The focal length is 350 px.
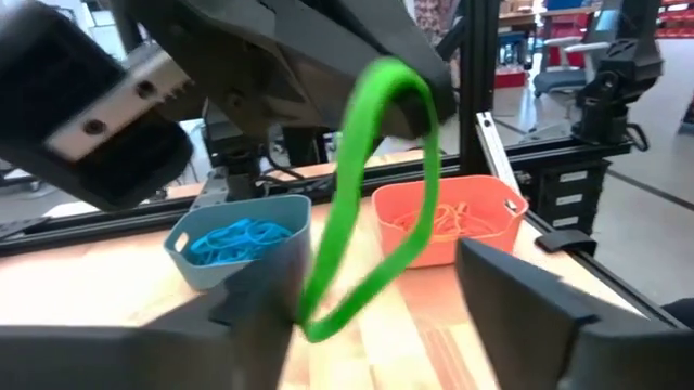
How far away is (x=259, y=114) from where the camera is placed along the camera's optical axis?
0.119 meters

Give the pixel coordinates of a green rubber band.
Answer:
(374, 200)

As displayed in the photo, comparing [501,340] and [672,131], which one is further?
[672,131]

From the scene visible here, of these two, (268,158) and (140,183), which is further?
(268,158)

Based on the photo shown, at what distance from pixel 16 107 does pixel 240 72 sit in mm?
64

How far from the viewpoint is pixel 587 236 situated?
0.380m

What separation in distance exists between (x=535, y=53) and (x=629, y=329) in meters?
4.276

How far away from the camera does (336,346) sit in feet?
0.971

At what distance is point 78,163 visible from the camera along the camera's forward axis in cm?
11.7

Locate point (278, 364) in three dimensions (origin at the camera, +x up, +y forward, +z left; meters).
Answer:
(-0.039, 0.083, 0.017)

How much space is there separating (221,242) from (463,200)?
11.43 inches

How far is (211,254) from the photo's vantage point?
0.398 m

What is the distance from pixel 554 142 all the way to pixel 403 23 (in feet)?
2.122

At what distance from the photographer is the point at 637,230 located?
1.685 meters

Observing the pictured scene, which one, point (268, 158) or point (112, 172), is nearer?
point (112, 172)

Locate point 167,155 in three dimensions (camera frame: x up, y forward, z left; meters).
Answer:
(0.017, 0.134, 0.070)

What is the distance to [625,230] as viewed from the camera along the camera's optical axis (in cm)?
169.7

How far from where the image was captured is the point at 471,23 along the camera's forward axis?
469 mm
